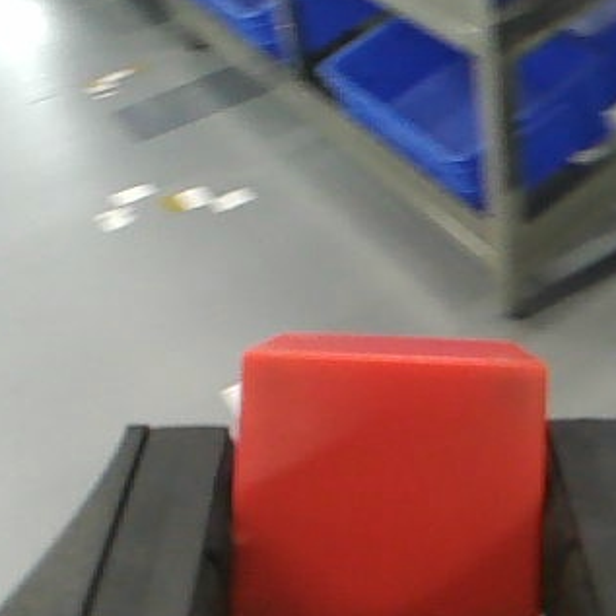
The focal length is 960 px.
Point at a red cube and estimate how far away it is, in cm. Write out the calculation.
Location: (389, 482)
Opposite edges: (233, 495), (541, 508)
Apparent span = sqrt((541 - 233)^2 + (508 - 495)^2) = 308 px
Actual span ≈ 3.3 cm
Depth = focal length * actual span / apparent span = 960 * 3.3 / 308 = 10.3 cm
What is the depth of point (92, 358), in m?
1.595
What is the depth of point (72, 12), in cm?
276.8
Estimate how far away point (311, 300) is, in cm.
163.1
